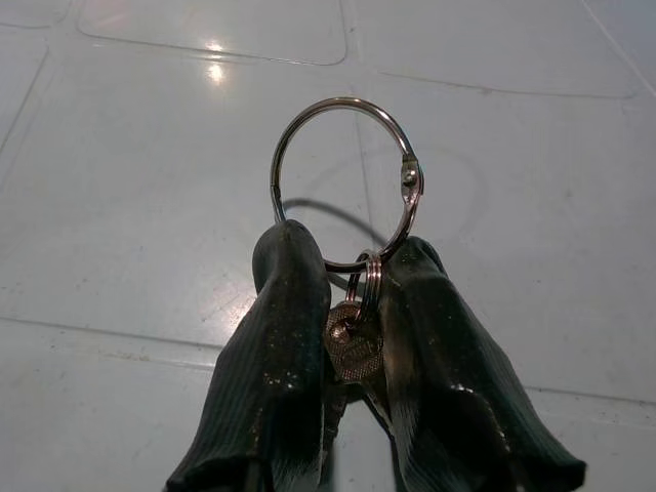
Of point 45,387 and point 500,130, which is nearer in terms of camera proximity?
point 45,387

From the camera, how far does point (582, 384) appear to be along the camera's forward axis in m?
0.102

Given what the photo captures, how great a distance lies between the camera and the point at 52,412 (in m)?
0.088

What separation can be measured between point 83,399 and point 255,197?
66 mm

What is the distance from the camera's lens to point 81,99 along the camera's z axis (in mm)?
142

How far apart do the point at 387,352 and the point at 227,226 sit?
5.9cm

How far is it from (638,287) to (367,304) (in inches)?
3.31

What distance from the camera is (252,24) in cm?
17.2

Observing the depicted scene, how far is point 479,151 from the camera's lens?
0.143 metres

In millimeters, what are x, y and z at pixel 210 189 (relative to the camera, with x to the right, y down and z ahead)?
(-34, -16, 123)

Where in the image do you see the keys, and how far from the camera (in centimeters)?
(353,349), 9.3 centimeters

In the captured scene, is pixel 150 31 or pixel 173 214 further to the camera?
pixel 150 31

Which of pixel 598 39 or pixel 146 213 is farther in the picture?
pixel 598 39

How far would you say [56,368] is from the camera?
93 millimetres

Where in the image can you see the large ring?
[344, 185]

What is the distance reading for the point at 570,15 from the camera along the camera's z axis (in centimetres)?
20.0

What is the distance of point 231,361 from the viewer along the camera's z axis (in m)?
0.064

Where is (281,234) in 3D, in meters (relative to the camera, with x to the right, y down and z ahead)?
(-0.010, -0.002, 0.095)

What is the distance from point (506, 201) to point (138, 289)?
111 mm
